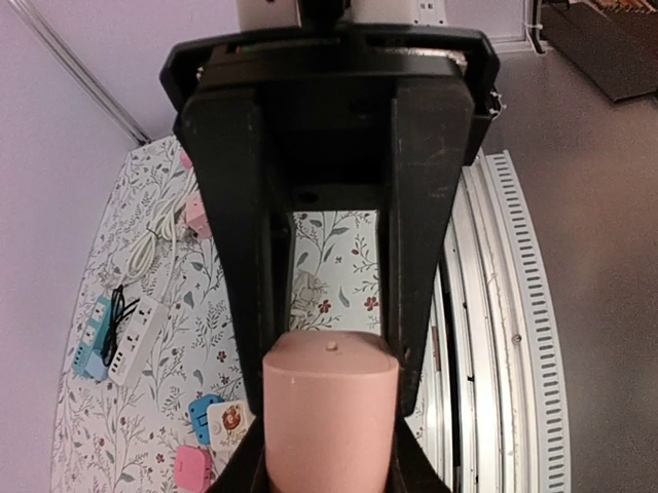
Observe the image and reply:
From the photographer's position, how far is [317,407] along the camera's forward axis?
0.060 m

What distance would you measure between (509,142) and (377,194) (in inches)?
18.77

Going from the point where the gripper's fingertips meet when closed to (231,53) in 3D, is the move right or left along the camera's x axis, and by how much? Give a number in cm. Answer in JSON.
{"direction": "left", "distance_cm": 2.6}

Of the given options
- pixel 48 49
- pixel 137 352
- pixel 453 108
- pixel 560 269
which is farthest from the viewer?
pixel 48 49

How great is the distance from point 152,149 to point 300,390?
0.906m

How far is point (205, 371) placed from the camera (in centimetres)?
47.1

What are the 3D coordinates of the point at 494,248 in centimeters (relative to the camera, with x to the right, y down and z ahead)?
(22.0, 0.9, 42.3)

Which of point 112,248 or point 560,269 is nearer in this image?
point 560,269

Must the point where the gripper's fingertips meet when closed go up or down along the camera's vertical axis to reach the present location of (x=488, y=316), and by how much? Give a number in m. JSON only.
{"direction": "down", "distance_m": 0.039}

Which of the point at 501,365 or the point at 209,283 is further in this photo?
the point at 209,283

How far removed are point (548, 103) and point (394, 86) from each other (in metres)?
0.605

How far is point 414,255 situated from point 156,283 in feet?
1.992

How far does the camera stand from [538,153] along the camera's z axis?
0.466m

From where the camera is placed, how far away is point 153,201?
2.290 ft

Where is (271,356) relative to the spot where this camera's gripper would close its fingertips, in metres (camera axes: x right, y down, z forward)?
(-0.012, -0.028, -0.022)

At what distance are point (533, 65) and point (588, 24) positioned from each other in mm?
259

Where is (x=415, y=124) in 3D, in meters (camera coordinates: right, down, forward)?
(0.020, -0.026, 0.075)

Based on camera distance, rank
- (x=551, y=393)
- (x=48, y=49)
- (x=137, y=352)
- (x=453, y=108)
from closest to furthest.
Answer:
(x=453, y=108), (x=551, y=393), (x=137, y=352), (x=48, y=49)

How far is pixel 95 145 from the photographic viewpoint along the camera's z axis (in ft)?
2.436

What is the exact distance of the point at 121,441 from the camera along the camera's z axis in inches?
17.81

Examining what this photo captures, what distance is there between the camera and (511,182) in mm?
458

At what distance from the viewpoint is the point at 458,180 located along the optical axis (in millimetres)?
75

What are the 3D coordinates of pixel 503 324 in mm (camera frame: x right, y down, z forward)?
(212, 99, 376)

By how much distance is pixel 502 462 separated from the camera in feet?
0.991

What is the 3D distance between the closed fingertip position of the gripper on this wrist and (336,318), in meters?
0.361

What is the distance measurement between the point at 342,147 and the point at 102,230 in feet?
2.679

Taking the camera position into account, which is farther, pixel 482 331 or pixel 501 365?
pixel 482 331
